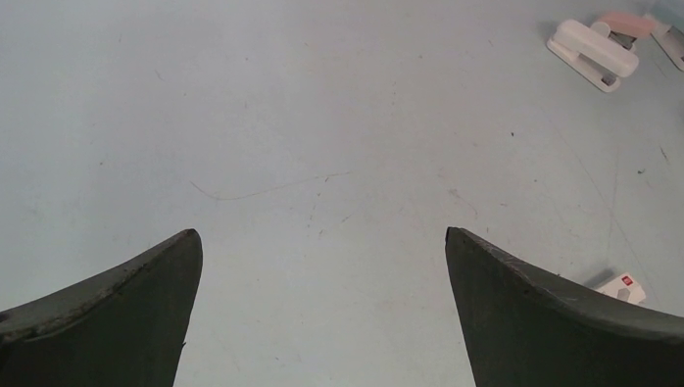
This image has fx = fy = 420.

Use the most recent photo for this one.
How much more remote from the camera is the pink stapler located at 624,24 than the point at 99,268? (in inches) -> 6.9
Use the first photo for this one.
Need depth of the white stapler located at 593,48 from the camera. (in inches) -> 20.6
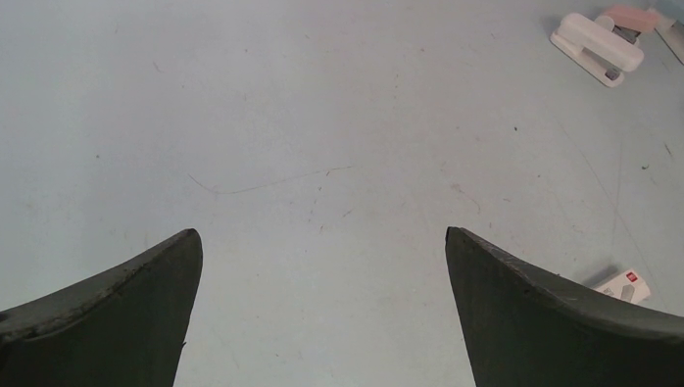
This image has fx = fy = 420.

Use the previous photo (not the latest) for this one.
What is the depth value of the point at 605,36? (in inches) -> 22.7
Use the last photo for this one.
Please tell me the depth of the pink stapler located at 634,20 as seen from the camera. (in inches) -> 21.4
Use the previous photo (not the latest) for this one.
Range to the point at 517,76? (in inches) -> 21.2
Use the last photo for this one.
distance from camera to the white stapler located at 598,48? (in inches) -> 20.5
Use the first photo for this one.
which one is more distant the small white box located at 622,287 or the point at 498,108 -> point at 498,108
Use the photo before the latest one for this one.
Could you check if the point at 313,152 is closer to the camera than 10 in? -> No.
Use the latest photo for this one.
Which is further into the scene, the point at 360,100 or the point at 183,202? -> point at 360,100
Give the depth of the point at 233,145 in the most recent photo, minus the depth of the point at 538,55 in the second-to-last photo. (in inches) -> -5.0
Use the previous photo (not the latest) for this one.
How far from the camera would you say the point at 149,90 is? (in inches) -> 18.1
